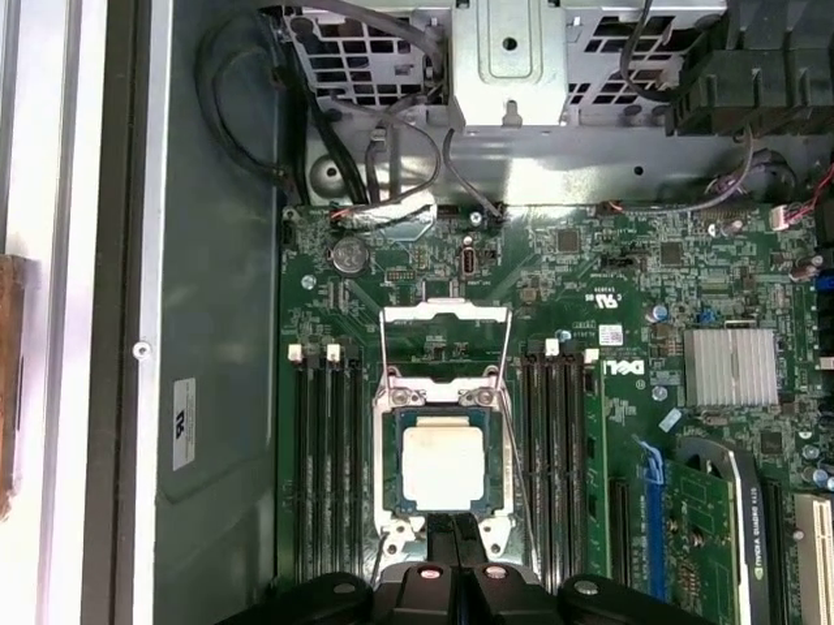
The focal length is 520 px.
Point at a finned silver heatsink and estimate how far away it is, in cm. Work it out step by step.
Position in the image: (731, 363)
Endpoints: (686, 367), (776, 367)
Span in the image = 776 − 686 = 90 px
Actual span ≈ 4.8 cm
Depth = focal length × actual span ÷ span in the image = 520 × 4.8 ÷ 90 = 27.7 cm
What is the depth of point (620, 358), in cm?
28.9
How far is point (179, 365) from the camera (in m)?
0.177
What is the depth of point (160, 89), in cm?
14.6
